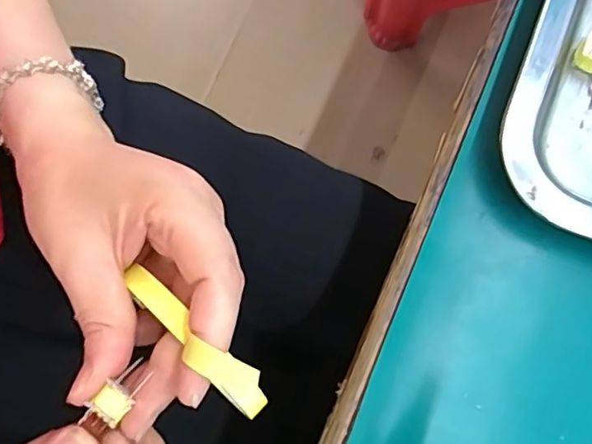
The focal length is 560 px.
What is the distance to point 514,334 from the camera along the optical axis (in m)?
0.222

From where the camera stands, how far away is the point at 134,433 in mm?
199

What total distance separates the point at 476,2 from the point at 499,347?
87.6 centimetres

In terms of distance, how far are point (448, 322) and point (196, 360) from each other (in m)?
0.105

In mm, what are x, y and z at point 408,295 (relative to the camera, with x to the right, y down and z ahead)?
(48, 31, 235)

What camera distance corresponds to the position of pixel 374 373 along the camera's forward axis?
0.751 ft

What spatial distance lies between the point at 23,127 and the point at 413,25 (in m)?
0.832

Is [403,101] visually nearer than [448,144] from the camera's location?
No

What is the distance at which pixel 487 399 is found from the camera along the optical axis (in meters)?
0.220

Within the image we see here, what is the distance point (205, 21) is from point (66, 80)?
0.822m

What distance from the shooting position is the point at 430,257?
0.777ft

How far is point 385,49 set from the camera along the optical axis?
1026 millimetres

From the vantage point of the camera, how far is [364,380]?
0.230 m

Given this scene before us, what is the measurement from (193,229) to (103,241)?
3.9 cm

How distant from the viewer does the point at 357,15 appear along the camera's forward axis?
1.020 metres

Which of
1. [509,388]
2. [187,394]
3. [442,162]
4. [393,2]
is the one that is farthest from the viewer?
[393,2]

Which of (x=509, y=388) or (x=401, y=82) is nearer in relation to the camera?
(x=509, y=388)

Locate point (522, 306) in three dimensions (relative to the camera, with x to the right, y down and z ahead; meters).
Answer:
(0.092, 0.034, 0.222)

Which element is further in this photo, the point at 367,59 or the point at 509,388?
the point at 367,59

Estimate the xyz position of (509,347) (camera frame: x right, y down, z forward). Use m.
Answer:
(0.086, 0.051, 0.221)

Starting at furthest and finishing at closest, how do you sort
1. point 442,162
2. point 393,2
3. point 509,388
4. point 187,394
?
point 393,2 → point 442,162 → point 509,388 → point 187,394

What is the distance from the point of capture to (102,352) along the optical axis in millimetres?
204
